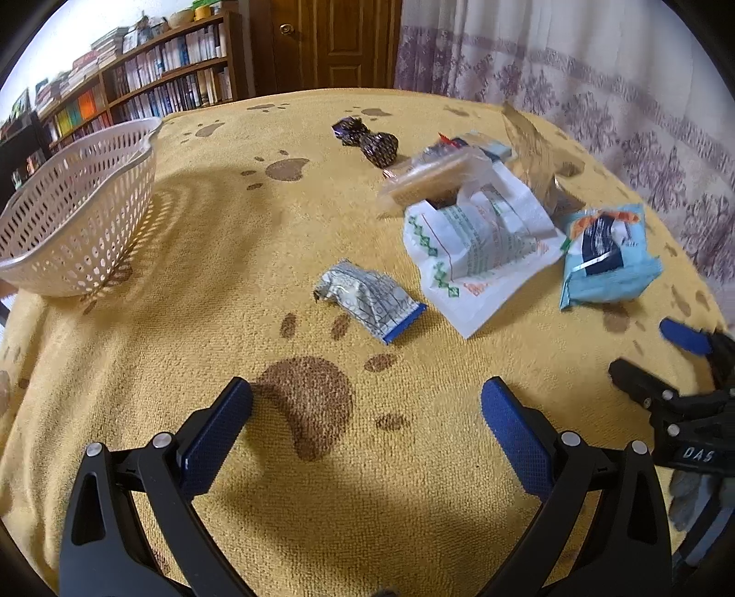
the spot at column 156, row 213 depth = 178 mm.
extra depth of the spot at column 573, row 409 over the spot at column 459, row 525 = 27 mm.
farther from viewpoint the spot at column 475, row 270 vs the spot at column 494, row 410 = The spot at column 475, row 270.
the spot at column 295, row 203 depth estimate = 190 mm.
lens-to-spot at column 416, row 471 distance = 96 mm.
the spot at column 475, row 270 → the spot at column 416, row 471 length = 99 mm.
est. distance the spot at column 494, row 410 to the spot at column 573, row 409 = 57 mm.
